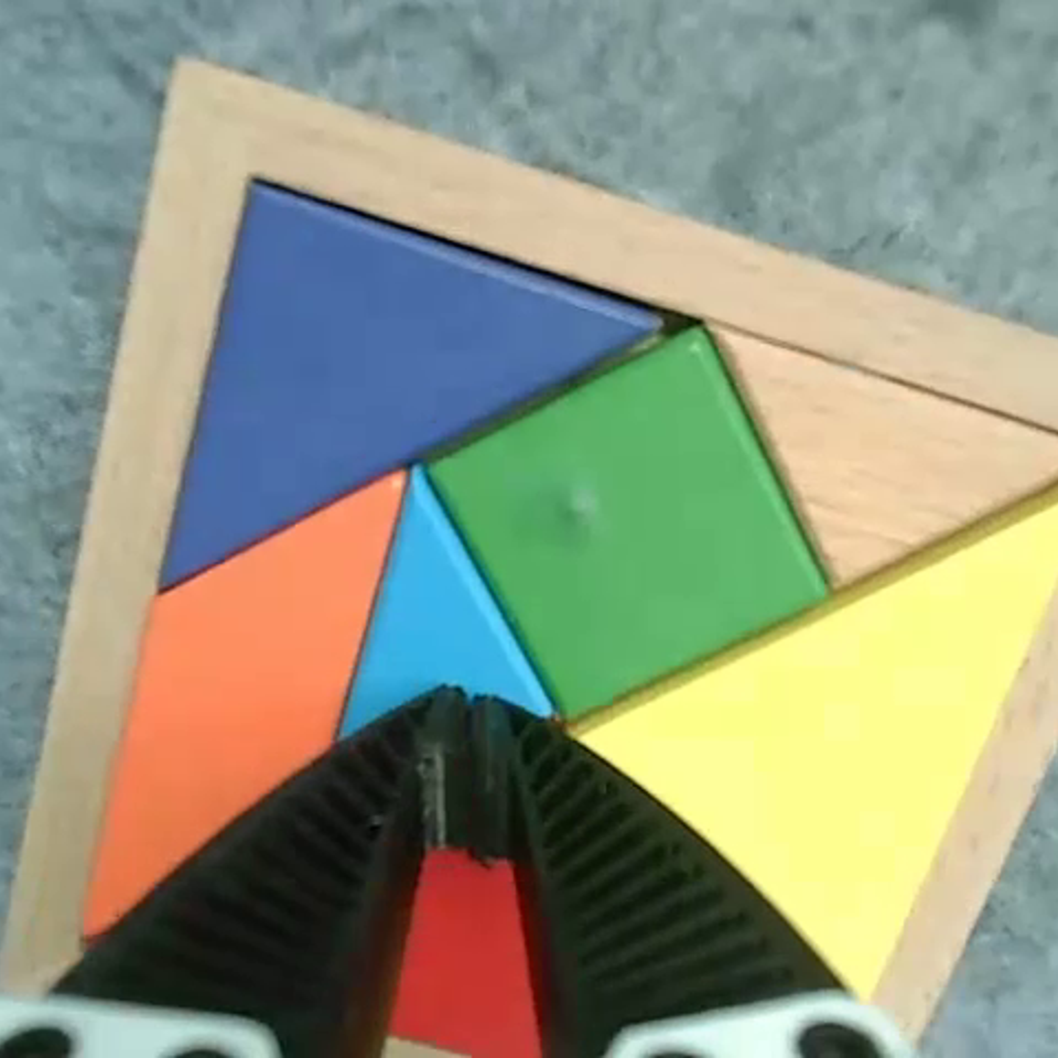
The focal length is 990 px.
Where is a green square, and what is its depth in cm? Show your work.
Position in the image: (629, 516)
Edges: (561, 395), (702, 660)
Size in the image = sqrt((702 - 561)**2 + (660 - 395)**2) = 300 px
Real size ~ 3.5 cm
Distance = focal length * real size / size in the image = 990 * 3.5 / 300 = 11.6 cm
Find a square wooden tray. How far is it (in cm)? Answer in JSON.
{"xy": [133, 422], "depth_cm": 11.3}
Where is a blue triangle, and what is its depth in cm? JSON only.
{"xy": [351, 362], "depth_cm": 11.1}
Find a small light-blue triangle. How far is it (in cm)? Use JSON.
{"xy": [428, 627], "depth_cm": 11.8}
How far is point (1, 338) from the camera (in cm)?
12.0
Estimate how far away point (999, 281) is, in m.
0.12
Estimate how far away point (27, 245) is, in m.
0.12
